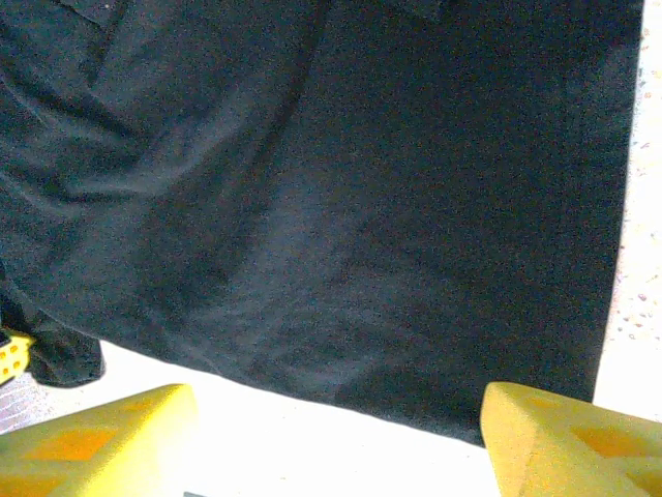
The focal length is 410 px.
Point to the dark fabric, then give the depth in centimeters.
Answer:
(310, 187), 21.9 centimeters

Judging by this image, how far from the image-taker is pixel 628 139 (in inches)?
5.81

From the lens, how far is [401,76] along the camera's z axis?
184 millimetres

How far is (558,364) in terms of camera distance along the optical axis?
0.566 feet

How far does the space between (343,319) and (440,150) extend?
102mm

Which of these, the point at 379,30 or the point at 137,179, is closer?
the point at 379,30

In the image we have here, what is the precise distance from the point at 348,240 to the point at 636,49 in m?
0.139

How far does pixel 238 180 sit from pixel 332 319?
0.329 feet

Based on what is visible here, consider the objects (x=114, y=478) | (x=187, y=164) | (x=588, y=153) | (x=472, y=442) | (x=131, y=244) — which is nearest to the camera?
(x=114, y=478)

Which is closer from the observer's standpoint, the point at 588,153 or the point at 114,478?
the point at 114,478

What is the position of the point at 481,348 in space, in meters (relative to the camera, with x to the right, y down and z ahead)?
(0.069, 0.045, 0.188)

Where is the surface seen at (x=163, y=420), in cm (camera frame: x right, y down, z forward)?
(-3.2, 3.2, 7.7)

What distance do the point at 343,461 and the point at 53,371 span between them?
1.122 feet

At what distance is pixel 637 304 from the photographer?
157 mm

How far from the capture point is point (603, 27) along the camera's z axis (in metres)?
0.145

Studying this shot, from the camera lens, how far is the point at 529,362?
178mm

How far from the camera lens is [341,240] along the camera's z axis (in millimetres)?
216

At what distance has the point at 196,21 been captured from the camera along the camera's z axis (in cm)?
23.9
